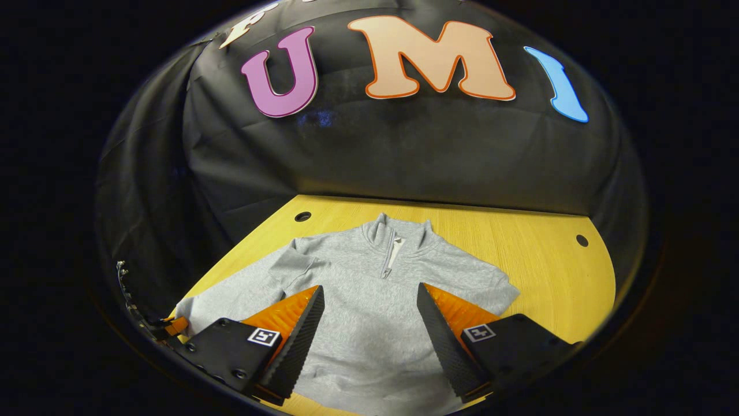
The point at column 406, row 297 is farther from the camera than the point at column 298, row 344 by 0.205 m.
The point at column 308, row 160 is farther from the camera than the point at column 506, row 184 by 0.127 m.
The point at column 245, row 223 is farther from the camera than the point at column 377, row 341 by 0.484 m.
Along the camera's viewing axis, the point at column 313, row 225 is 0.525 m out.
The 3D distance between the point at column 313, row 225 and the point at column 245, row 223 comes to 0.408 m.
